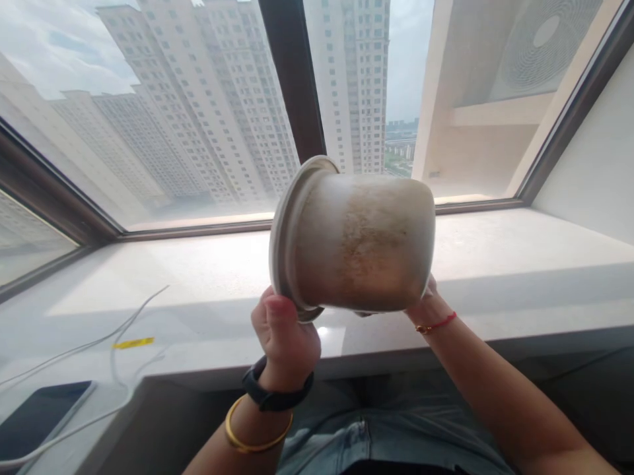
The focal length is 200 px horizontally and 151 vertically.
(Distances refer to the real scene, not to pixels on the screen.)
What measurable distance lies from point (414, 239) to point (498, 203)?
78.3 centimetres

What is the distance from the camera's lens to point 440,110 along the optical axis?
3.427 ft

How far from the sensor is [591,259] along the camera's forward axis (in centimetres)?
39.4

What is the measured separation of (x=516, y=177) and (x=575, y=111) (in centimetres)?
28.0

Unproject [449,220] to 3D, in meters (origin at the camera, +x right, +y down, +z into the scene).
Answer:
(0.426, -0.073, 0.603)

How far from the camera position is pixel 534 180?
1.868 ft

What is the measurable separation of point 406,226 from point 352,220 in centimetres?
3.9

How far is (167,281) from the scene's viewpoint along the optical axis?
571 millimetres

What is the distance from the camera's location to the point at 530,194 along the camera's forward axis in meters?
0.59

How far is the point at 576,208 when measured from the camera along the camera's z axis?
0.50 m

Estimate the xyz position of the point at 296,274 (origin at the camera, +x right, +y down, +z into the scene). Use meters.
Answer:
(-0.015, 0.038, 0.166)

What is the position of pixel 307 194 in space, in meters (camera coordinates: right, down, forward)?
(-0.006, -0.047, 0.170)

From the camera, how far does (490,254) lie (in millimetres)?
446

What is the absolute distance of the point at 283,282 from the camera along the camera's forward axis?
165 millimetres

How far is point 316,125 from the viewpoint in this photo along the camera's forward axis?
1.640ft
